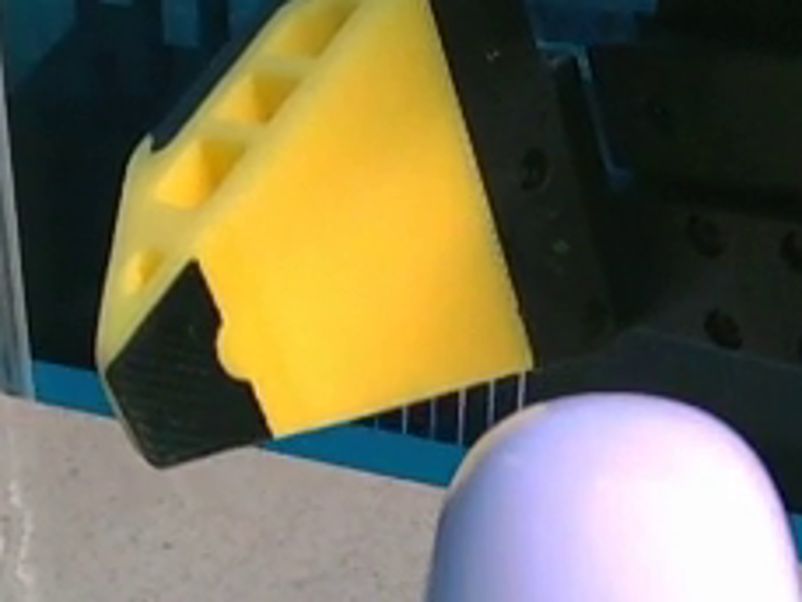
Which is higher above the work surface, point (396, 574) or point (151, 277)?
Point (151, 277)

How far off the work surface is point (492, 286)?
12.4 inches

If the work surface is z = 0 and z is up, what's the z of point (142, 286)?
12.8 inches

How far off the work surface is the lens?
15.0 inches

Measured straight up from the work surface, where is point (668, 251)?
12.5 inches

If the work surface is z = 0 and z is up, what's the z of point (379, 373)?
12.2 inches

